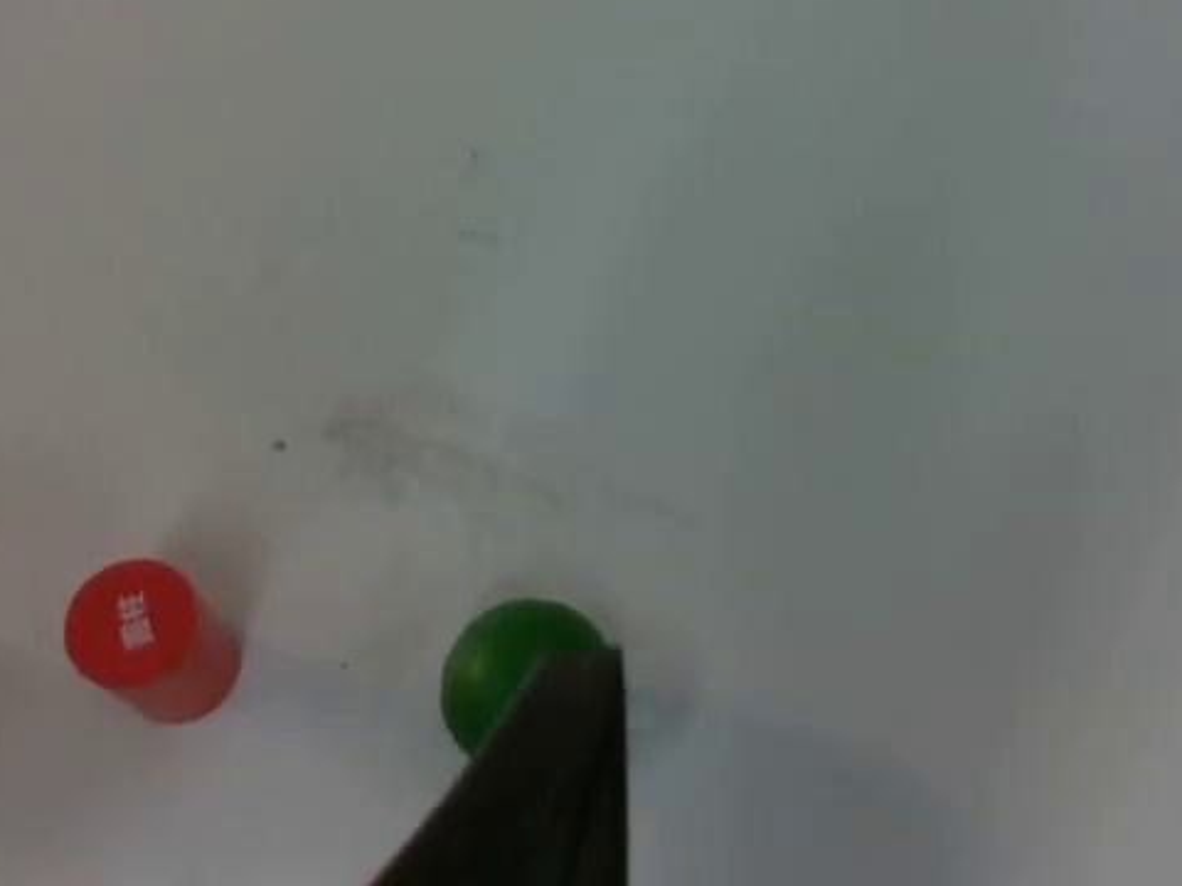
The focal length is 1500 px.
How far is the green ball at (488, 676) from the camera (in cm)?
37.1
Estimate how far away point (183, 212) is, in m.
0.450
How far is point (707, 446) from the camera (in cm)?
44.2
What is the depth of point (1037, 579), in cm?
43.9
